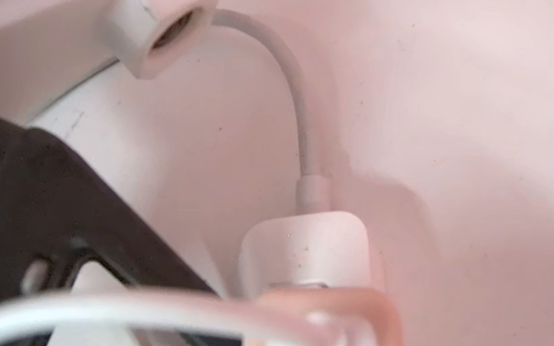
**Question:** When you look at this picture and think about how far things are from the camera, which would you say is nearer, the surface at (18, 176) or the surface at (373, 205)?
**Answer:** the surface at (18, 176)

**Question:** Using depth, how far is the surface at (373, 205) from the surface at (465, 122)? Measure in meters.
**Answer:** about 0.043 meters

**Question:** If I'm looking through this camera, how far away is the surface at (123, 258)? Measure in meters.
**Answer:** about 0.108 meters

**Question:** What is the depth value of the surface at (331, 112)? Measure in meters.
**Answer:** about 0.187 meters

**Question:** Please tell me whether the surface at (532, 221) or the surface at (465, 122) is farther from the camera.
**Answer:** the surface at (465, 122)

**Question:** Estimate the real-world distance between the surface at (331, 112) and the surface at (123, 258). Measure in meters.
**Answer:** about 0.106 meters

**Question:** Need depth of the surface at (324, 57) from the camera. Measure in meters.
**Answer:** about 0.204 meters

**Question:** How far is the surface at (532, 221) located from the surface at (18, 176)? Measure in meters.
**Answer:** about 0.136 meters

